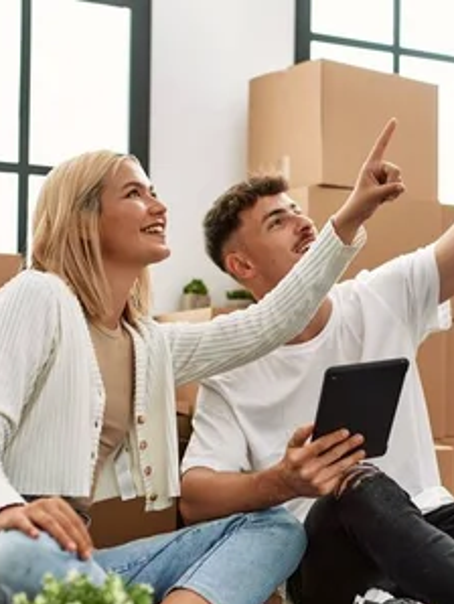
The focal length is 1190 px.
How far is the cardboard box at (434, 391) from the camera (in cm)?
338.5
